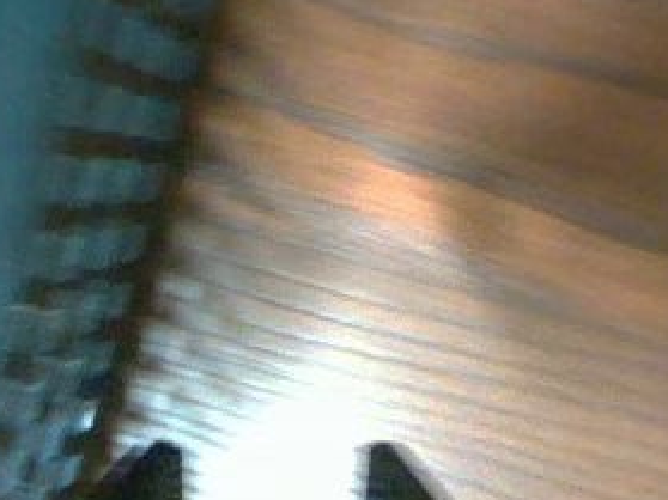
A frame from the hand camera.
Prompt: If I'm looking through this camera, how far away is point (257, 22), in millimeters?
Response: 166

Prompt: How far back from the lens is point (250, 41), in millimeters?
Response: 166

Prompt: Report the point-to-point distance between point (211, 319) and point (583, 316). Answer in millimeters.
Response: 78

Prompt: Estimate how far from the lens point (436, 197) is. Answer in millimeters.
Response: 164

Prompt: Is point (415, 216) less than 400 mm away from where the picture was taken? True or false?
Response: True

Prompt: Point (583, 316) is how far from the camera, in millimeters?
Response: 161

